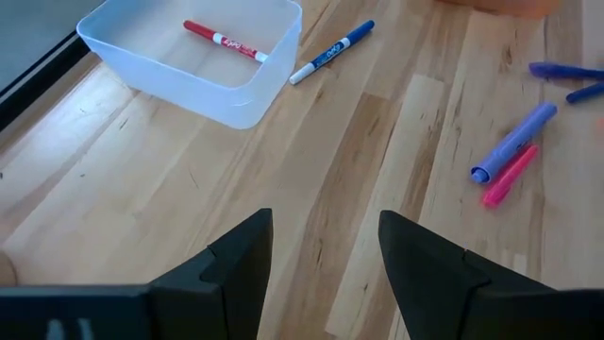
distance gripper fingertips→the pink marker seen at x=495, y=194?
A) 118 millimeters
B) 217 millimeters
B)

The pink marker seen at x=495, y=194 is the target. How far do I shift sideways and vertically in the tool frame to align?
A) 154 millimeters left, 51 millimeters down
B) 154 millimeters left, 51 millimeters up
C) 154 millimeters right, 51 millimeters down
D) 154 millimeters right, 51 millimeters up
C)

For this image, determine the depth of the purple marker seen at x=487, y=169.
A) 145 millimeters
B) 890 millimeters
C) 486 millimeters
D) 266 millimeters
D)

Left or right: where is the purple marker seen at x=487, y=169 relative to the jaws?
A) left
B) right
B)

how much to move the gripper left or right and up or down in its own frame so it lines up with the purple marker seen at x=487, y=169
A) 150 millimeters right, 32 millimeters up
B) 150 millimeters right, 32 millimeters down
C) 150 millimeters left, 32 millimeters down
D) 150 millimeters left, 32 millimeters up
B)

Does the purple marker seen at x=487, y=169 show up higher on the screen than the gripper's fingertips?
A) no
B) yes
B)

